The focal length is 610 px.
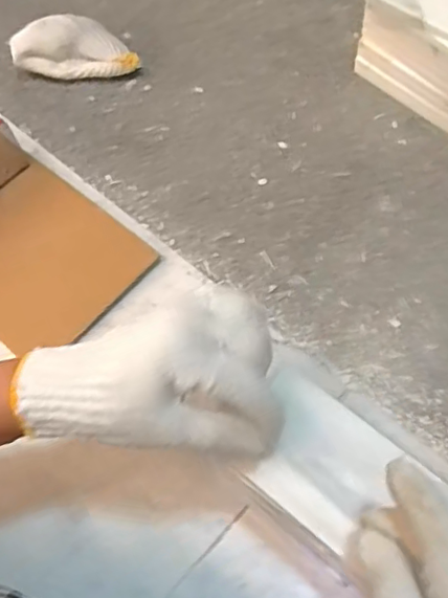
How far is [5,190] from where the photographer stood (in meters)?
0.602

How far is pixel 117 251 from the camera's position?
57.8 cm

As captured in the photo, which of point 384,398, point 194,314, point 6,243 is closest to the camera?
point 194,314

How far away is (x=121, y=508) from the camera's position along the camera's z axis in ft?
1.522

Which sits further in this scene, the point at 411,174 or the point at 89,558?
the point at 411,174

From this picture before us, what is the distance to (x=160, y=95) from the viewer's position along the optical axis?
661 mm

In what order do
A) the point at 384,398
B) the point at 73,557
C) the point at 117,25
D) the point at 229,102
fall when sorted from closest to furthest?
the point at 73,557 < the point at 384,398 < the point at 229,102 < the point at 117,25

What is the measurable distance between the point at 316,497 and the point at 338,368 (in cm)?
16.2

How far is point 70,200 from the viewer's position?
0.596 meters

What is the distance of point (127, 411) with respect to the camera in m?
0.319

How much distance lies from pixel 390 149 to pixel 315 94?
10.0 cm

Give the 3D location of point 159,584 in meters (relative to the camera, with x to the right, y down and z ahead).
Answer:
(-0.047, 0.210, 0.438)

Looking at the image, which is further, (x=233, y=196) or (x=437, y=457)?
(x=233, y=196)

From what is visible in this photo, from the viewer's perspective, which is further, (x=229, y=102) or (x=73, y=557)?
(x=229, y=102)

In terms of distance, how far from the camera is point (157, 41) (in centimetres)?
70.0

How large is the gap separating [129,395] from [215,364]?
0.048 m

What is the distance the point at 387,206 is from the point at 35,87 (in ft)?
1.293

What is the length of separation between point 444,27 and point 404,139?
0.348ft

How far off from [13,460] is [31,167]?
28.9 centimetres

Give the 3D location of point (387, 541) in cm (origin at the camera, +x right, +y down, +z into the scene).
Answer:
(8.1, 12.1, 29.7)

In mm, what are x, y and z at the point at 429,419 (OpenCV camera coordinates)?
(168, 98, 492)

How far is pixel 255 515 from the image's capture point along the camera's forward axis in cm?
45.4

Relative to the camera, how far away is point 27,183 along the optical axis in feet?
1.983
